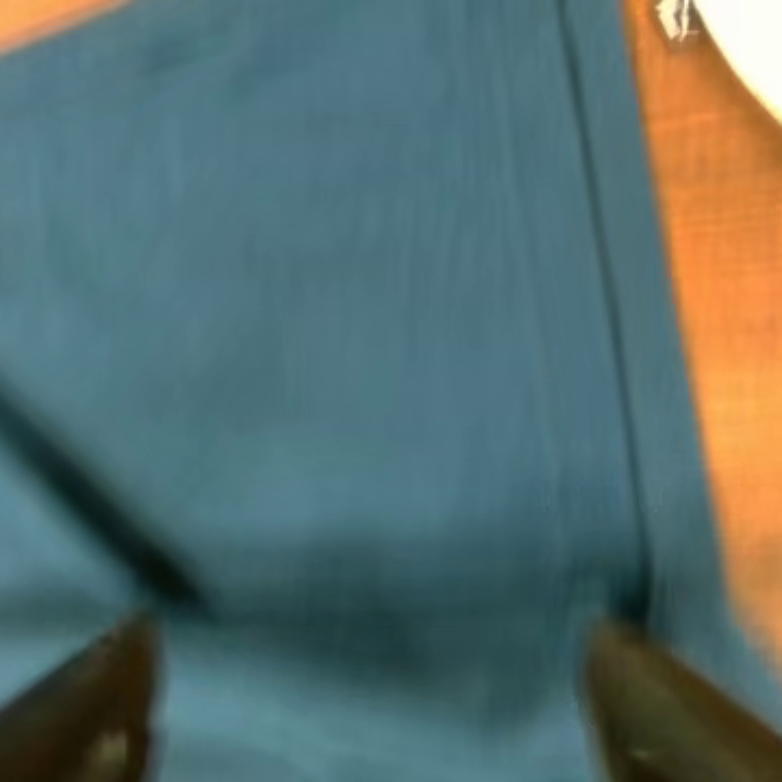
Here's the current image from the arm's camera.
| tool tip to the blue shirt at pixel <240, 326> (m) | 0.152 |
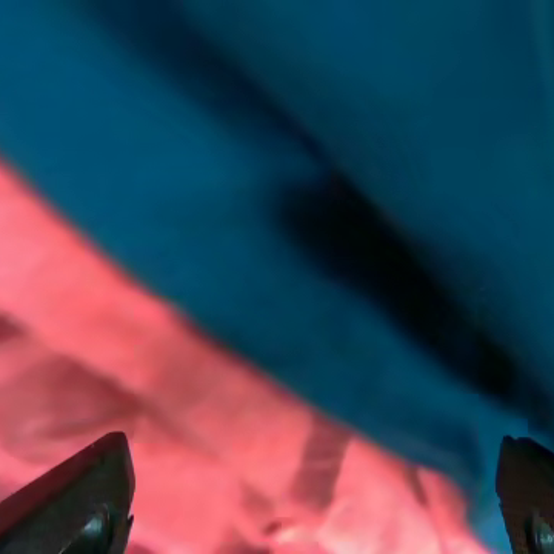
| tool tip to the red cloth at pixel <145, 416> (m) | 0.041 |
